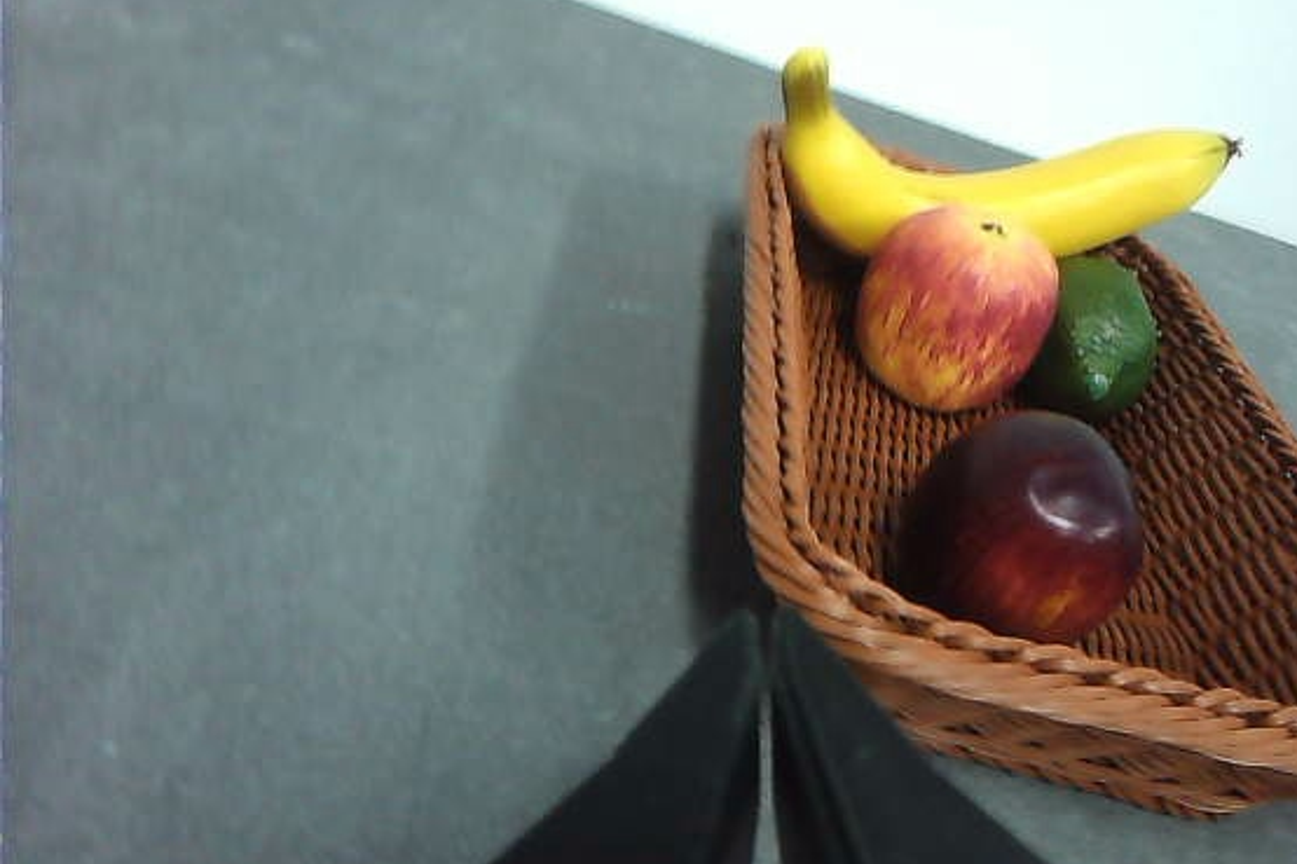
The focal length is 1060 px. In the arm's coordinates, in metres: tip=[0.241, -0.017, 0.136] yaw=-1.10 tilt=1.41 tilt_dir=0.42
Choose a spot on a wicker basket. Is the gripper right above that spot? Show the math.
Wicker basket: at (1267, 666)
Spot straight below the gripper: below the image
Error right in the image: about 0.184 m
Error up in the image: about 0.140 m
Image right, in the arm's axes = (cos(yaw), sin(yaw)) = (cos(-1.10), sin(-1.10)) = (0.454, -0.891)
Image up, in the arm's axes = (-sin(yaw), cos(yaw)) = (0.891, 0.454)
Move = error right * image right + error up * image up = 0.184 * (0.454, -0.891) + 0.140 * (0.891, 0.454) = (0.208, -0.100) m
Goal = tip + move = (0.241, -0.017) + (0.208, -0.100) = (0.449, -0.117) m
Distance to move = sqrt(0.208^2 + (-0.100)^2) = 0.231 m
Lined up (within 0.02 m)? 0.231 >= 0.02, so no
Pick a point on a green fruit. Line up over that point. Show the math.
Green fruit: at (1094, 361)
Spot straight below the gripper: below the image
Error right in the image: about 0.147 m
Error up in the image: about 0.254 m
Image right, in the arm's axes = (cos(yaw), sin(yaw)) = (cos(-1.10), sin(-1.10)) = (0.454, -0.891)
Image up, in the arm's axes = (-sin(yaw), cos(yaw)) = (0.891, 0.454)
Move = error right * image right + error up * image up = 0.147 * (0.454, -0.891) + 0.254 * (0.891, 0.454) = (0.293, -0.016) m
Goal = tip + move = (0.241, -0.017) + (0.293, -0.016) = (0.534, -0.033) m
Distance to move = sqrt(0.293^2 + (-0.016)^2) = 0.293 m
Already lined up (within 0.02 m)? 0.293 >= 0.02, so no
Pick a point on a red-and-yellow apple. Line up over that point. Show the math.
Red-and-yellow apple: at (954, 312)
Spot straight below the gripper: below the image
Error right in the image: about 0.083 m
Error up in the image: about 0.234 m
Image right, in the arm's axes = (cos(yaw), sin(yaw)) = (cos(-1.10), sin(-1.10)) = (0.454, -0.891)
Image up, in the arm's axes = (-sin(yaw), cos(yaw)) = (0.891, 0.454)
Move = error right * image right + error up * image up = 0.083 * (0.454, -0.891) + 0.234 * (0.891, 0.454) = (0.246, 0.032) m
Goal = tip + move = (0.241, -0.017) + (0.246, 0.032) = (0.487, 0.015) m
Distance to move = sqrt(0.246^2 + 0.032^2) = 0.248 m
Already lined up (within 0.02 m)? 0.248 >= 0.02, so no
